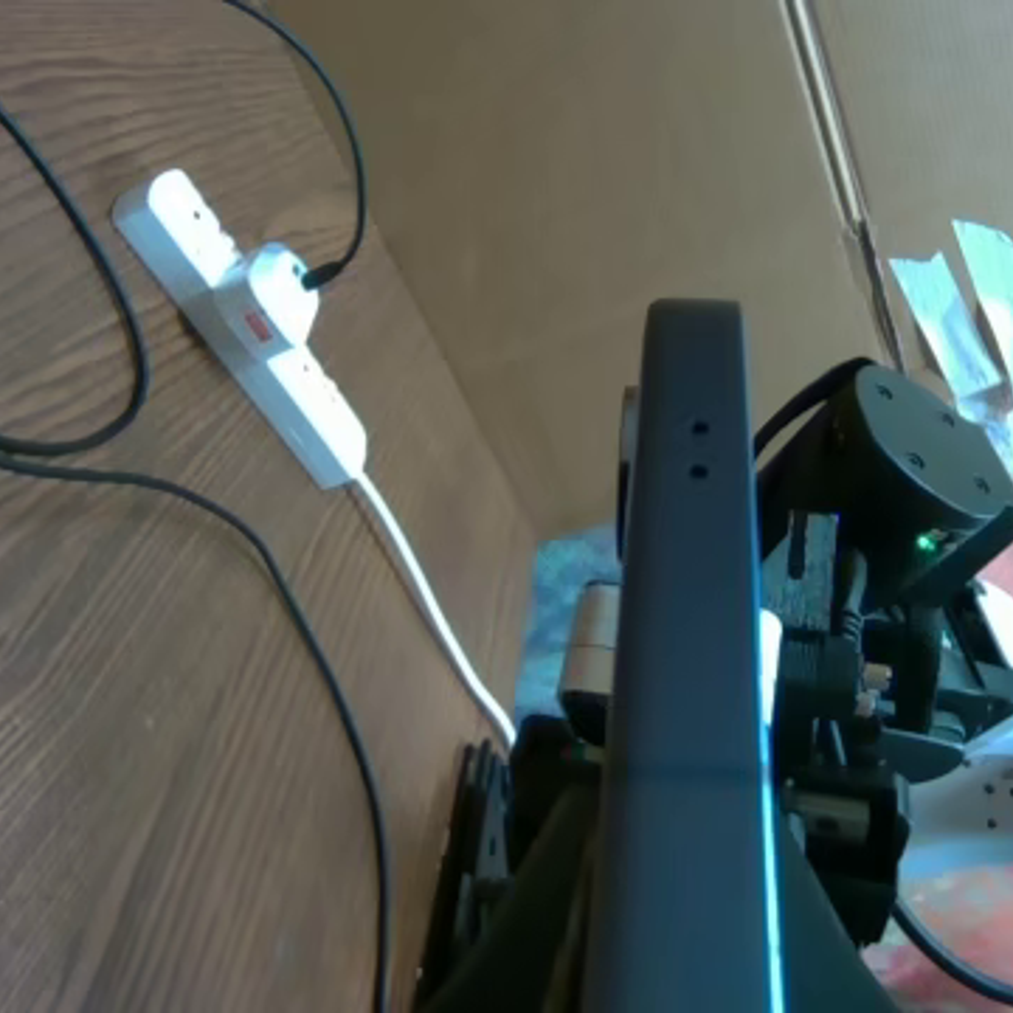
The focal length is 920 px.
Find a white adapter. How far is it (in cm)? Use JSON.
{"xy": [243, 296], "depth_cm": 49.7}
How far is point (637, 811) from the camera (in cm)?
6.4
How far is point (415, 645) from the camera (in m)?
0.652
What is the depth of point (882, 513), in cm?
24.6
